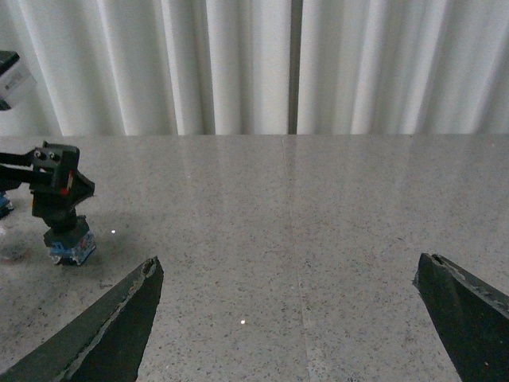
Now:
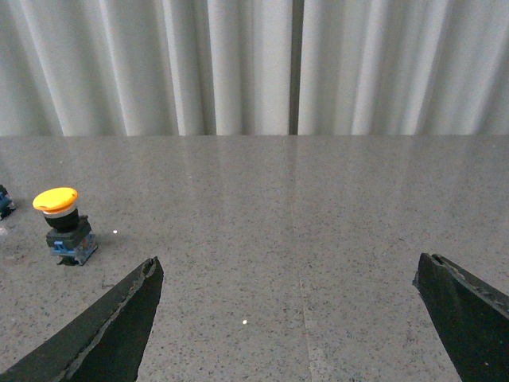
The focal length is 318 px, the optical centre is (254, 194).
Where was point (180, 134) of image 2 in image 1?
[179, 133]
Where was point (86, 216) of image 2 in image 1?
[84, 216]
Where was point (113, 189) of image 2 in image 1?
[111, 189]
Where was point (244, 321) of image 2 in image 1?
[242, 321]
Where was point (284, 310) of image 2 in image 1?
[282, 310]
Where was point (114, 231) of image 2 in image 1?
[113, 231]
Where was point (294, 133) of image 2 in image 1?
[293, 132]
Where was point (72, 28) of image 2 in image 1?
[71, 27]
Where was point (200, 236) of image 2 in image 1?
[199, 236]
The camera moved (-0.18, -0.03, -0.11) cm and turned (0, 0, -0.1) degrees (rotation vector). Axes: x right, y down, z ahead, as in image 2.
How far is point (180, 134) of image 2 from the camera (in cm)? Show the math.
In image 1: (179, 133)
Lens distortion: small
Corrected for the turn = (179, 133) rotated by (0, 0, 0.1) degrees = (179, 133)
Shift in x = 179 - 180 = -1 px, too small to triangulate
Depth by eye ~ 70.0 cm
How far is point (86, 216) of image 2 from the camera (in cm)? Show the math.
In image 1: (84, 216)
Lens distortion: small
Corrected for the turn = (84, 216) rotated by (0, 0, 0.1) degrees = (84, 216)
Shift in x = 84 - 86 = -2 px, too small to triangulate
Depth by eye ~ 33.8 cm
